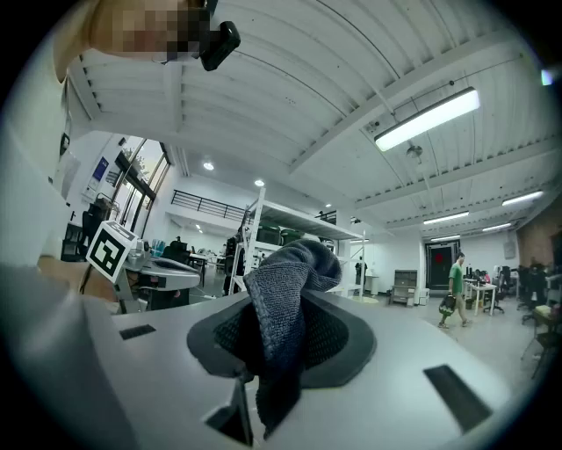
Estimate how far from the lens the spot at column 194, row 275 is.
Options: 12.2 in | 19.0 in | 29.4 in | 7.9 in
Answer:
7.9 in
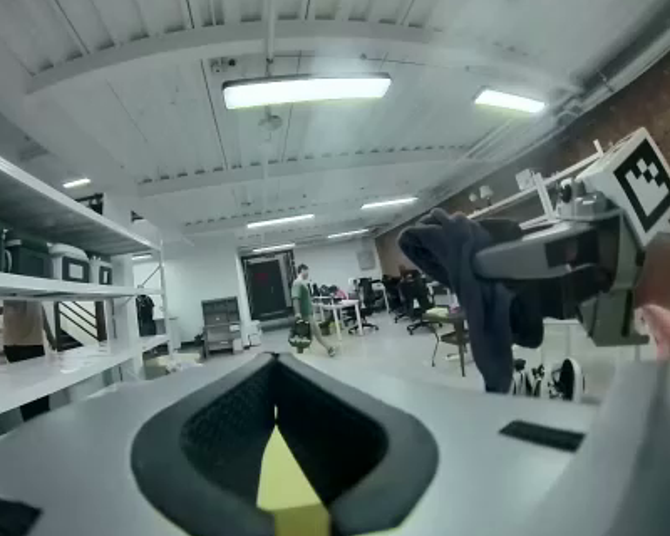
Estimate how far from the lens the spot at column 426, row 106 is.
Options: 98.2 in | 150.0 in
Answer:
98.2 in
